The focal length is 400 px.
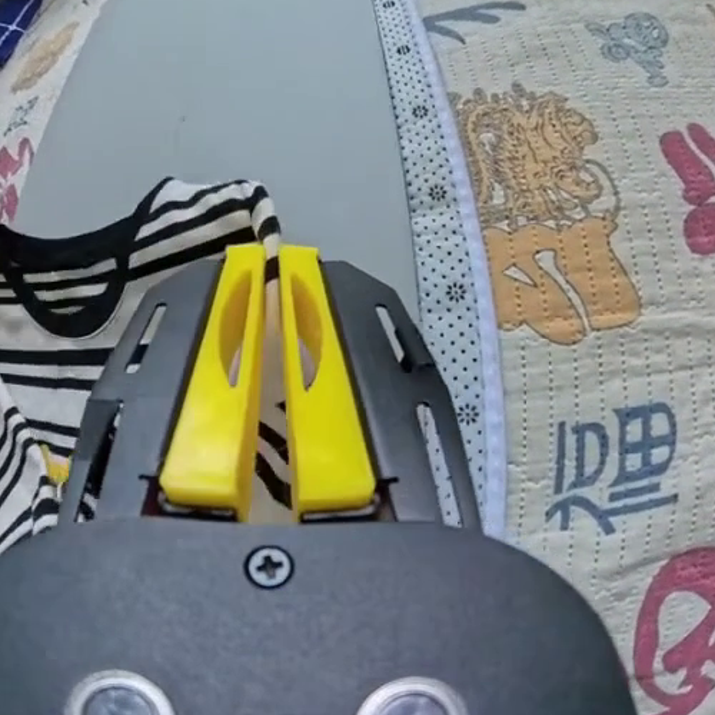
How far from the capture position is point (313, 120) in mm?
269

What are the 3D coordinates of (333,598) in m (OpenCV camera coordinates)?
(-0.002, 0.032, 0.050)

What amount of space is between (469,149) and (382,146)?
0.060 metres

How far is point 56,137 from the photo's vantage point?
0.373 meters

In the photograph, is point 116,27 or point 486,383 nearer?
point 486,383

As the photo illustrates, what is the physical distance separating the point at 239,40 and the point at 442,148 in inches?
10.03

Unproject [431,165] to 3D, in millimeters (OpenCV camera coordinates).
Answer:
(53, -123, 246)

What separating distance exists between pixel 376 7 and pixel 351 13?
25 mm

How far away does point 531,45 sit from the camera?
24.0 cm

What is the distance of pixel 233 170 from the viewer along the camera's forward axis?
0.919ft

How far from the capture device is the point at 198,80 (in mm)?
311

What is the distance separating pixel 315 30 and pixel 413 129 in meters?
0.158

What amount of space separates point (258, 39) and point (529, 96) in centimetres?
26.3

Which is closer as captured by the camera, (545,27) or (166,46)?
(545,27)

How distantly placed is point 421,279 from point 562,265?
0.087 meters

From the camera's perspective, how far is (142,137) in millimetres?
317

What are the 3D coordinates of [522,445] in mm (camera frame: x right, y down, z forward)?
(92, 51, 222)

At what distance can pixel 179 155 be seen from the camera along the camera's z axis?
0.299m

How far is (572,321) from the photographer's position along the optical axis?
0.728ft

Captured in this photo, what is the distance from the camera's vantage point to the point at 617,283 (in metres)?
0.216
